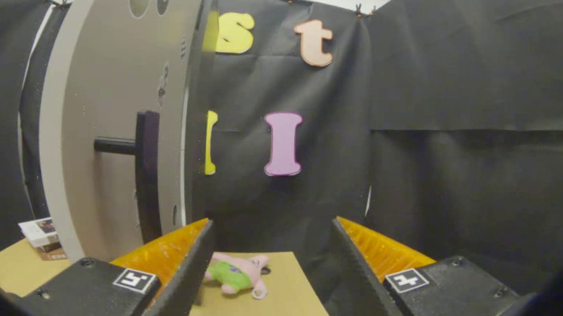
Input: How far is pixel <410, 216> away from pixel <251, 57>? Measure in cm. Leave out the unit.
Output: 105.8
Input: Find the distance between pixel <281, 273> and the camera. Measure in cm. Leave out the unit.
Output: 78.1
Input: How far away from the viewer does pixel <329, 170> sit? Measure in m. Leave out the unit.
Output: 1.096
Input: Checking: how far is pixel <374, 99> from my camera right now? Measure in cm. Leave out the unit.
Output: 103.9
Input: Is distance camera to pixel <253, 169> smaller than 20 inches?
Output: no
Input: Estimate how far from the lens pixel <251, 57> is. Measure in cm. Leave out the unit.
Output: 96.0
